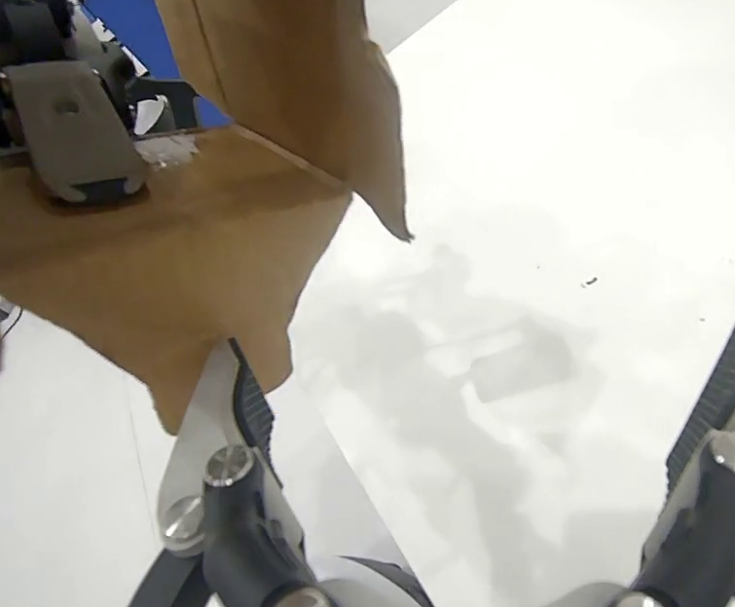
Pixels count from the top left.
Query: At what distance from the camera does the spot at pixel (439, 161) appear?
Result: ~457 millimetres.
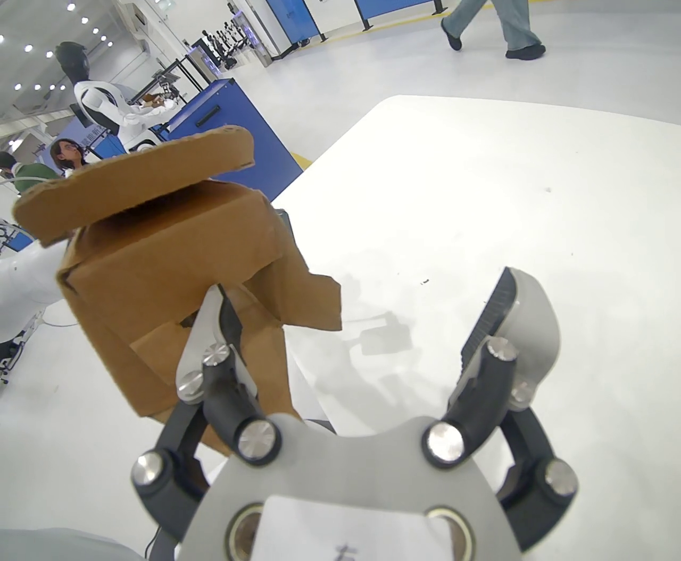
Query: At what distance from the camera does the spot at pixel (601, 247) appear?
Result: ~270 millimetres.
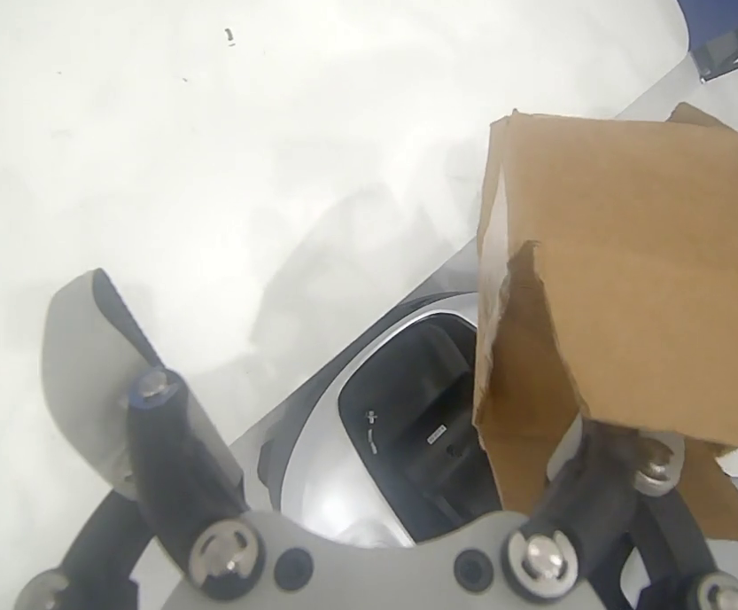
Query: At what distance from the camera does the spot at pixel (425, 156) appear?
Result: ~320 millimetres.
